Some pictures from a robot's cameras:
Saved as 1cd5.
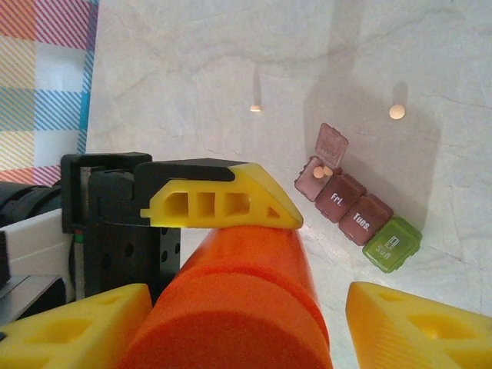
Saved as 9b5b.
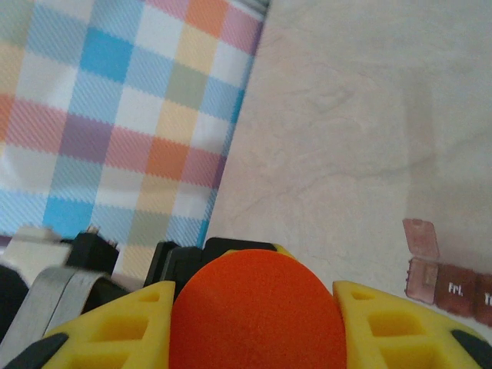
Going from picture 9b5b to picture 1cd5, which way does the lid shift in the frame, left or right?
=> left
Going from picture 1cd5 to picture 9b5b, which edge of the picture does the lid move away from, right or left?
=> left
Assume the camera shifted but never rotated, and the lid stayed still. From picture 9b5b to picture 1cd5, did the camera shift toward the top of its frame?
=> no
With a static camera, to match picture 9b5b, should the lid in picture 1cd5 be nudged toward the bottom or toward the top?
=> toward the bottom
